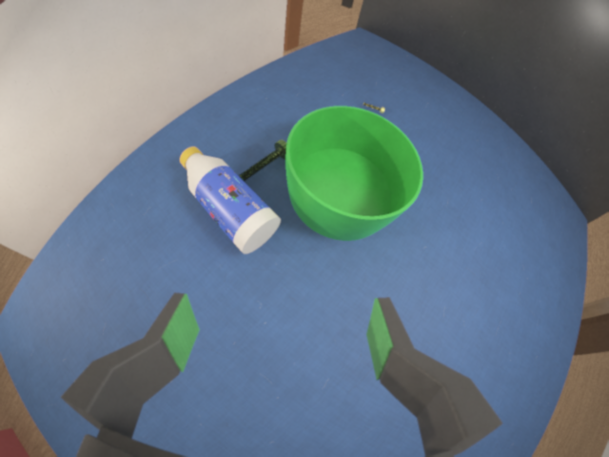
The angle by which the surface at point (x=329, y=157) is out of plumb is 90°.
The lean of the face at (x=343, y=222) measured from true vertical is 2°.
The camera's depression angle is 67°.
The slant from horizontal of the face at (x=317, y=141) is 83°.
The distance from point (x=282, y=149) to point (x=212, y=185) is 0.12 m.
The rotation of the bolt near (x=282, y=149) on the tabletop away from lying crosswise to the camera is 44°.
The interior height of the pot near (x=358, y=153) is 0.08 m.
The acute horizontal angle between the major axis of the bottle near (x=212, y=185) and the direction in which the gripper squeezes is 45°.
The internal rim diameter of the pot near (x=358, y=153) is 0.15 m.
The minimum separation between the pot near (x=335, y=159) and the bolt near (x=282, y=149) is 0.01 m.
